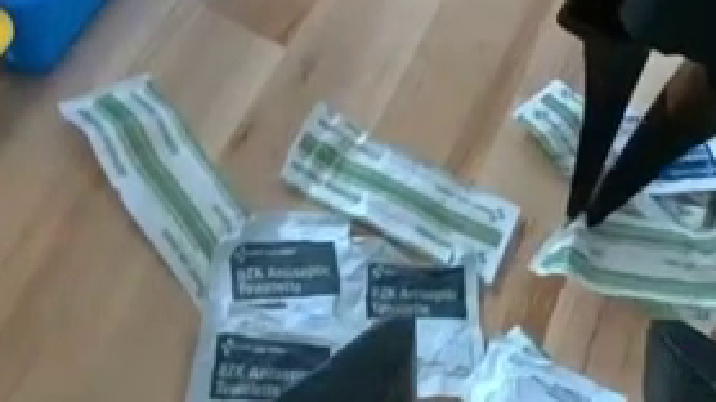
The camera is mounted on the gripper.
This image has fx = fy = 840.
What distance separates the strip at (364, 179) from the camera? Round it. 30cm
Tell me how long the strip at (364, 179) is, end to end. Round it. 8cm
